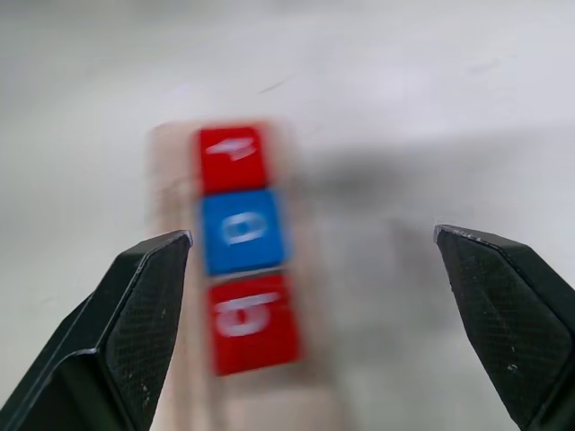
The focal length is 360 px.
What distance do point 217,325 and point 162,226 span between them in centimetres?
5.1

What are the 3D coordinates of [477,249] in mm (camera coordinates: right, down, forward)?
(46, 8, 83)

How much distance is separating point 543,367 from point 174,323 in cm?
7.9

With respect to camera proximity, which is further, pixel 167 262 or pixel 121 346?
pixel 167 262

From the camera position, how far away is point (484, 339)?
80 millimetres

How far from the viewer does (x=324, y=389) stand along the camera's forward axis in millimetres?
136

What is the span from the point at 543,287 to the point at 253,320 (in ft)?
0.299

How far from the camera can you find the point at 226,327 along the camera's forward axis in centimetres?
12.8

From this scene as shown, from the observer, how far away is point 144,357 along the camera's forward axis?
69 mm

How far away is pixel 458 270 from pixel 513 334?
2.3 cm

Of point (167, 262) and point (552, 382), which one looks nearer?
point (552, 382)

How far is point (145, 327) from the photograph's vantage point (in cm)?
7.0

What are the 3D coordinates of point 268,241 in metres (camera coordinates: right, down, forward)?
(-0.006, 0.011, 0.141)

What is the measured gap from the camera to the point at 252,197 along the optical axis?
0.147 metres

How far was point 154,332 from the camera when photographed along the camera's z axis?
0.244 feet

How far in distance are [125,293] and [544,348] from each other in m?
0.077

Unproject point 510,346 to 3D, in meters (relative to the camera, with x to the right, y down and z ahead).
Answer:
(0.047, 0.027, 0.072)

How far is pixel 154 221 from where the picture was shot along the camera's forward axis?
155 millimetres

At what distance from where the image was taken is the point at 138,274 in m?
0.070
